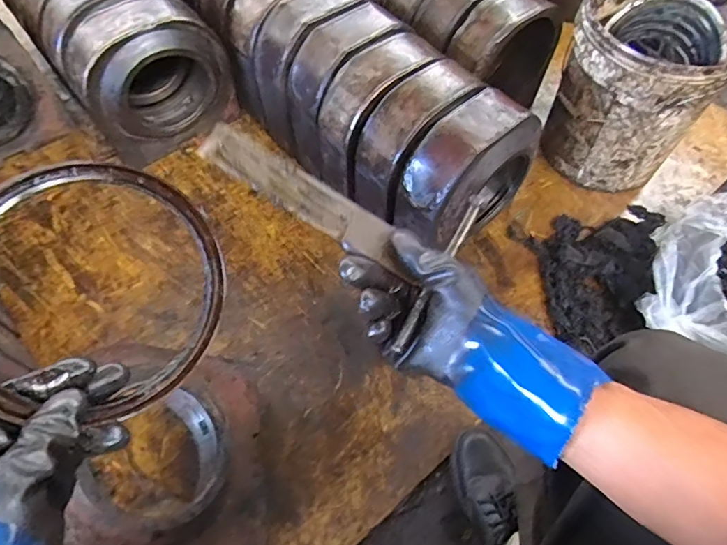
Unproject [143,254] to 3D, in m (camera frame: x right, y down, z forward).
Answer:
(-0.445, -0.038, 1.032)

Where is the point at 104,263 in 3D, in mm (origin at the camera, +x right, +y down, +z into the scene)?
(-518, -19, 1026)

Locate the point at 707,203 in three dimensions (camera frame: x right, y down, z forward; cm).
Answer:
(60.5, -12.2, 83.8)

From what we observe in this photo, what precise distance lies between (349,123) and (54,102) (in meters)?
0.707

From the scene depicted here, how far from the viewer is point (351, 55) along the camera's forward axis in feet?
2.871

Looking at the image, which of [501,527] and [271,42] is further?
[271,42]

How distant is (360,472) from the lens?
0.819 meters

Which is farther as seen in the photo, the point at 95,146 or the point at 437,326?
the point at 95,146

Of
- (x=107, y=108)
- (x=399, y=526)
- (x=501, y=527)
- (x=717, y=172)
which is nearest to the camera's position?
(x=501, y=527)

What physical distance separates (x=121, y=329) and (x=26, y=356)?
0.148 meters

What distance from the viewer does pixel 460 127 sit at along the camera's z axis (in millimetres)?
780

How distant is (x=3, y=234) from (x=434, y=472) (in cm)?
98.7

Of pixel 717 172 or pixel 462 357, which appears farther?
pixel 717 172

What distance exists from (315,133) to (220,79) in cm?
28.4

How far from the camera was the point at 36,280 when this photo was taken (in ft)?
3.307

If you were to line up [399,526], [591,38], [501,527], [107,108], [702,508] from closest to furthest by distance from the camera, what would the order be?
[702,508], [501,527], [399,526], [591,38], [107,108]

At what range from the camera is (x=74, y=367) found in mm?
375

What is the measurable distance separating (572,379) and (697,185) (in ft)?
3.449

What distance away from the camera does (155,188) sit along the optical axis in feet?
1.348

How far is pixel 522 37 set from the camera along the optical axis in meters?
1.070

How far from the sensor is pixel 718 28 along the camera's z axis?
820 mm

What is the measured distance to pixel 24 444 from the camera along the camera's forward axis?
1.107ft

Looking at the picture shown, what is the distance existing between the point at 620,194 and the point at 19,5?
1342 mm
